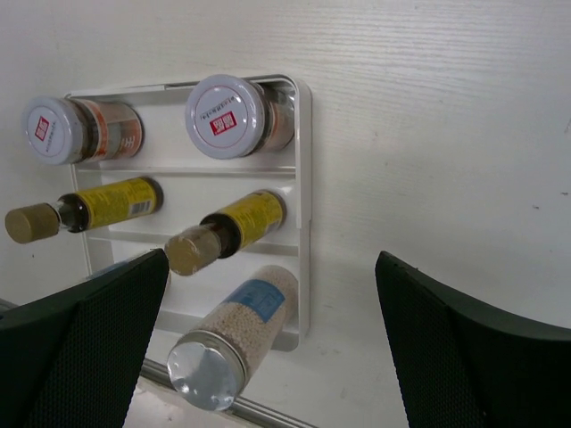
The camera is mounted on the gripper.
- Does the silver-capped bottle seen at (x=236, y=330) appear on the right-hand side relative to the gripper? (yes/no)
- No.
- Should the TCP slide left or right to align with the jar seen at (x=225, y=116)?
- Left.
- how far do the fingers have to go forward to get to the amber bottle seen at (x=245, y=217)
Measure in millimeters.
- 99 millimeters.
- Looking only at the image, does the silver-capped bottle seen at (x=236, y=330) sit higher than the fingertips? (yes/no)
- No.
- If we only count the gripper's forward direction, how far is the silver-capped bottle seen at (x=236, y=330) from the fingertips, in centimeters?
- 2.1 centimeters.
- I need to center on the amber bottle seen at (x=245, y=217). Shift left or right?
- Left.
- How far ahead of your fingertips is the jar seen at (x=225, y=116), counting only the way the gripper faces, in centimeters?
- 13.7 centimeters.
